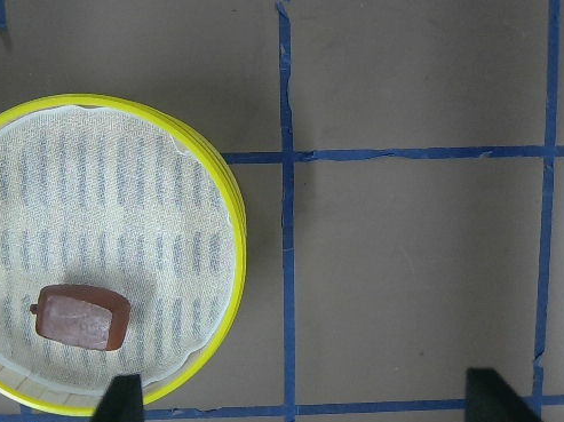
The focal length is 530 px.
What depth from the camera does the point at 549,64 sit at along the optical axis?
1.536ft

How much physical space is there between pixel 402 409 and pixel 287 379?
11.3cm

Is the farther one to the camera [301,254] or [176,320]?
[301,254]

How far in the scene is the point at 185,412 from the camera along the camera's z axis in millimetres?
499

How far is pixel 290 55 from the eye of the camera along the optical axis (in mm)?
453

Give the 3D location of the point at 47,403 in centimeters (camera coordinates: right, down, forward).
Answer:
(-16.3, 13.3, 36.7)

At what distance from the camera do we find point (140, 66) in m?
0.447

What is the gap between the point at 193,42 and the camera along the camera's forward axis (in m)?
0.447

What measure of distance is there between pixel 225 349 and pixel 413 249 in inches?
7.66

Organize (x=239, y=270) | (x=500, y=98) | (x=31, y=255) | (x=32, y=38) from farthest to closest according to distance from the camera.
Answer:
(x=500, y=98) → (x=32, y=38) → (x=31, y=255) → (x=239, y=270)

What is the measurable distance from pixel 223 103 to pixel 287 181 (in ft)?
0.291

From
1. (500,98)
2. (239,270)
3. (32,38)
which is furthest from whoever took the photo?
(500,98)

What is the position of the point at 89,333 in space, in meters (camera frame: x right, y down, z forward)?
(-0.140, 0.089, 0.384)

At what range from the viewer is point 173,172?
1.246 feet

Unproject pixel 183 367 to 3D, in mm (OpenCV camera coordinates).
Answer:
(-70, 112, 380)

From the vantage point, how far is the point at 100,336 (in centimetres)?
38.4

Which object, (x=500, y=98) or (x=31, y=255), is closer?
(x=31, y=255)

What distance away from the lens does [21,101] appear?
1.463 ft

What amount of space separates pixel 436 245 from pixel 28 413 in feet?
1.337

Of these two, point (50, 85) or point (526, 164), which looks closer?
point (50, 85)

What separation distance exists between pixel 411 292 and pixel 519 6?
270 mm

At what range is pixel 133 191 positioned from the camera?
0.382 meters

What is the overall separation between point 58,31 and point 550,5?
1.398 feet
